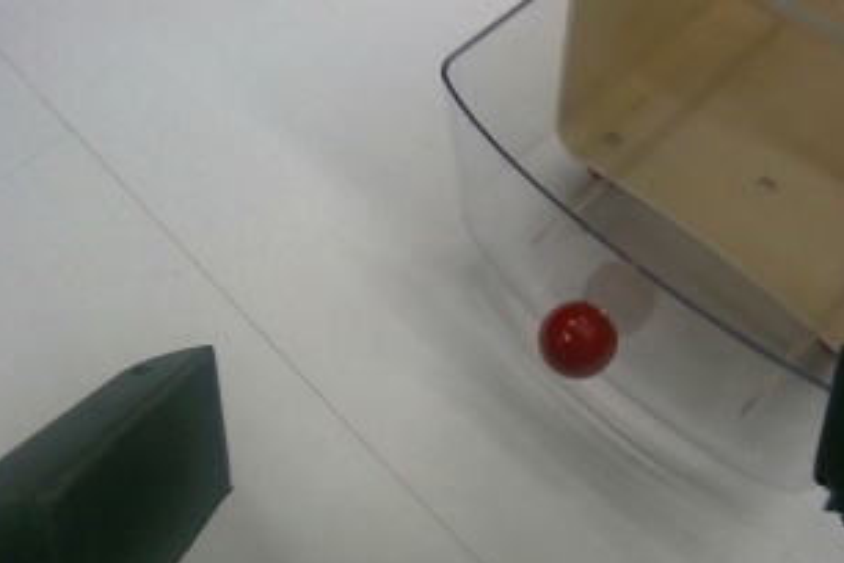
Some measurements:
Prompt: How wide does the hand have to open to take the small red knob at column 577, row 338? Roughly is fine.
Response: 2 centimetres.

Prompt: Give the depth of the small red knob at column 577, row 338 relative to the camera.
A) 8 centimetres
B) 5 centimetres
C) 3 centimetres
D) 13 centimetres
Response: D

